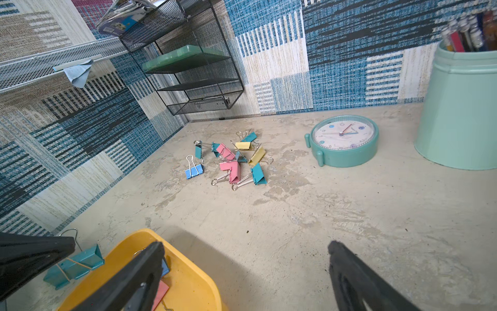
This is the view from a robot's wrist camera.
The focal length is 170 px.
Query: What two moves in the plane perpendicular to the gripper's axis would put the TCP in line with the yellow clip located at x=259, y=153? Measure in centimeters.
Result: The sideways and vertical offset from the gripper's axis to the yellow clip located at x=259, y=153 is 3.4 cm right and 11.5 cm down.
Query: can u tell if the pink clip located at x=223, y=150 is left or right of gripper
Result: Easy: left.
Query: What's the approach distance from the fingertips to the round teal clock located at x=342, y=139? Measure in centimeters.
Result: Roughly 26.8 cm ahead of the tips.
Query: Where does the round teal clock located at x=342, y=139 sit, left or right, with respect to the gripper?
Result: Right for the round teal clock located at x=342, y=139.
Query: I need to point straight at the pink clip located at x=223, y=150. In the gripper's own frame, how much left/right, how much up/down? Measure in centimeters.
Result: The in-plane displacement from the gripper axis to the pink clip located at x=223, y=150 amounts to 6.5 cm left and 11.9 cm down.
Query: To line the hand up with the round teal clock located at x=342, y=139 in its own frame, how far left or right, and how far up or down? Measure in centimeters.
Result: The gripper should go 19.4 cm right and 4.6 cm down.
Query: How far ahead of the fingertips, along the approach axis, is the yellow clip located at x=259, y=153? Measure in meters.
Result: 0.346 m.
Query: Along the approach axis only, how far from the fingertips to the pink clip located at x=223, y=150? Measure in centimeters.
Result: Something like 37.2 cm.
